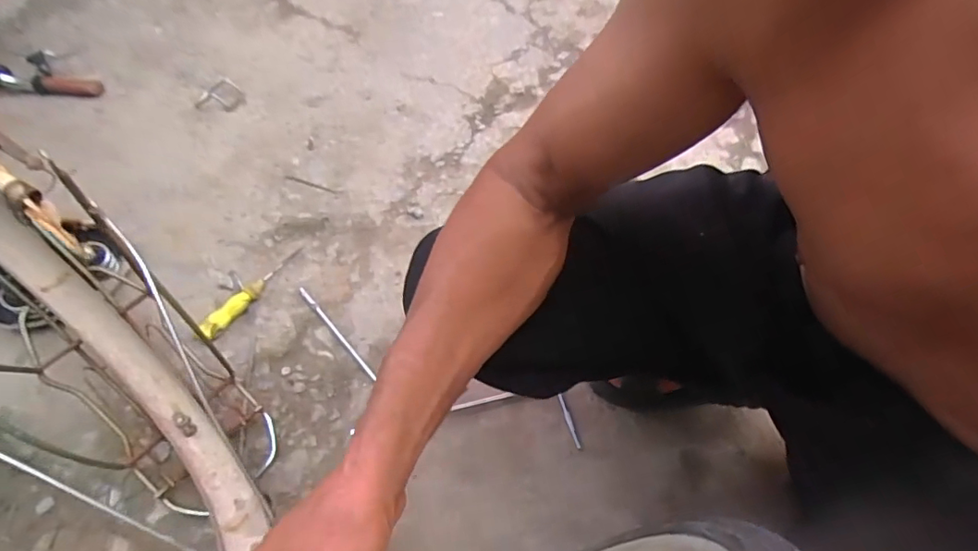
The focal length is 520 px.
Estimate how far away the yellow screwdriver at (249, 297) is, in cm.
81.7
